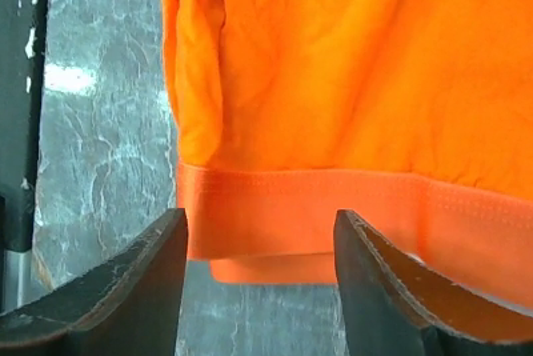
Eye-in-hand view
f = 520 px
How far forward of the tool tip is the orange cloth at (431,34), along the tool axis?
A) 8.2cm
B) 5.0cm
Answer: B) 5.0cm
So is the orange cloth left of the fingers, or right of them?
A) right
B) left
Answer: A) right
